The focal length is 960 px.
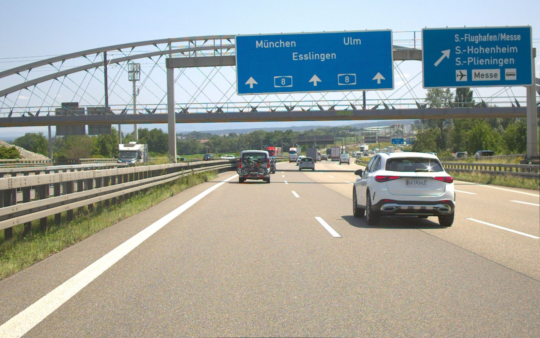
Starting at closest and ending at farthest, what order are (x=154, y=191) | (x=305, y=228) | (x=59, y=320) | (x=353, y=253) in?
(x=59, y=320), (x=353, y=253), (x=305, y=228), (x=154, y=191)

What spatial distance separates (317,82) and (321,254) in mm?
41842

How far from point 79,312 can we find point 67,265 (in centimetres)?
408

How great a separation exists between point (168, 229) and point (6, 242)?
474 centimetres

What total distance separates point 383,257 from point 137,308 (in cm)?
598

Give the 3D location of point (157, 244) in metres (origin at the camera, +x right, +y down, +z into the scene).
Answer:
(-1.91, 1.36, 16.70)

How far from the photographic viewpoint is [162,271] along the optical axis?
12.9 m

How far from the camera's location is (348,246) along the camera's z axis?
1687 cm

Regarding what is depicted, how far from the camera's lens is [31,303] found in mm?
10046

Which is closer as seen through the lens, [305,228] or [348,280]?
[348,280]

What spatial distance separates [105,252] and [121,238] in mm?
2706

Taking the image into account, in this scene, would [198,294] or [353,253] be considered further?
[353,253]

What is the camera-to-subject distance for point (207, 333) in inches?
332

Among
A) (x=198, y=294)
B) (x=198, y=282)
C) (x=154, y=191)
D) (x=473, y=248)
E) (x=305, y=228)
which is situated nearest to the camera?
(x=198, y=294)

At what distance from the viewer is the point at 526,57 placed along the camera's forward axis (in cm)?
5658

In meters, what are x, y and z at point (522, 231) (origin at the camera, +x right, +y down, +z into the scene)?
(5.48, 1.41, 20.82)

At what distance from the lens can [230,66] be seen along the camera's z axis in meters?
57.7

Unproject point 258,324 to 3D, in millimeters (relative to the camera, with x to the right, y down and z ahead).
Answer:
(-95, 1466, 8945)

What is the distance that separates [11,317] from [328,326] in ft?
9.86

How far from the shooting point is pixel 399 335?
8425 mm

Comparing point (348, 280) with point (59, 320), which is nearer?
point (59, 320)

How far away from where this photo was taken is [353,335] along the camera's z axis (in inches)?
330

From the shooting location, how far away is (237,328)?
343 inches
